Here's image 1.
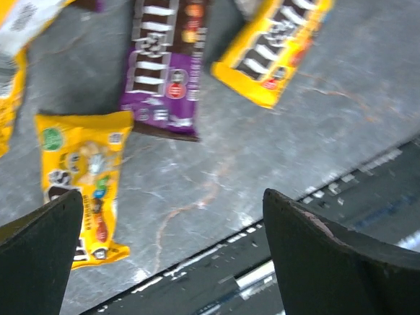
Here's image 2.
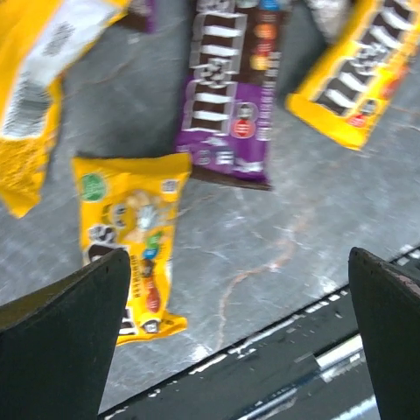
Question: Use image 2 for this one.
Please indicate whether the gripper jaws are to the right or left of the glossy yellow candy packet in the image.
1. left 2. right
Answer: 2

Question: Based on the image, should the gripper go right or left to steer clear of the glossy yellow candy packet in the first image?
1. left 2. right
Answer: 2

